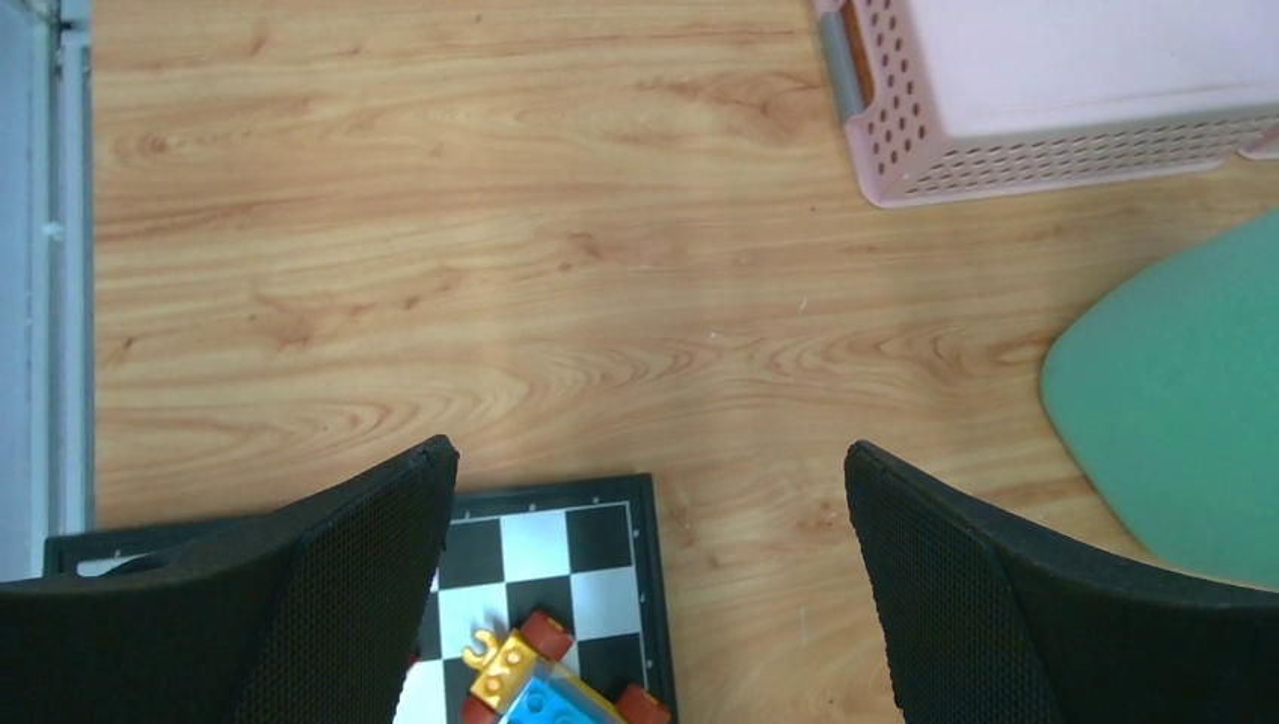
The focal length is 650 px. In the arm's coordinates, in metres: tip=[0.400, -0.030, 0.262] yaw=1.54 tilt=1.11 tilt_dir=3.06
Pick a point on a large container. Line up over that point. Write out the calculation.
Large container: at (1018, 97)
Spot straight below the gripper: (605, 493)
Offset right in the picture ≈ 0.227 m
Offset up in the picture ≈ 0.228 m
Picture right, in the arm's axes = (cos(yaw), sin(yaw)) = (cos(1.54), sin(1.54)) = (0.031, 1.000)
Picture up, in the arm's axes = (-sin(yaw), cos(yaw)) = (-1.000, 0.031)
Move = offset right × picture right + offset up × picture up = 0.227 × (0.031, 1.000) + 0.228 × (-1.000, 0.031) = (-0.221, 0.234) m
Target = tip + move = (0.400, -0.030) + (-0.221, 0.234) = (0.179, 0.204) m
Distance to move = √((-0.221)² + 0.234²) = 0.322 m
Lined up to begin with (within 0.02 m)? 0.322 ≥ 0.02, so no
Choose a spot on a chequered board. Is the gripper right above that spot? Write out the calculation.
Chequered board: at (548, 551)
Spot straight below the gripper: (605, 493)
Offset right in the picture ≈ -0.030 m
Offset up in the picture ≈ -0.033 m
Picture right, in the arm's axes = (cos(yaw), sin(yaw)) = (cos(1.54), sin(1.54)) = (0.031, 1.000)
Picture up, in the arm's axes = (-sin(yaw), cos(yaw)) = (-1.000, 0.031)
Move = offset right × picture right + offset up × picture up = -0.030 × (0.031, 1.000) + (-0.033) × (-1.000, 0.031) = (0.032, -0.031) m
Target = tip + move = (0.400, -0.030) + (0.032, -0.031) = (0.432, -0.061) m
Distance to move = √(0.032² + (-0.031)²) = 0.045 m
Lined up (within 0.02 m)? 0.045 ≥ 0.02, so no
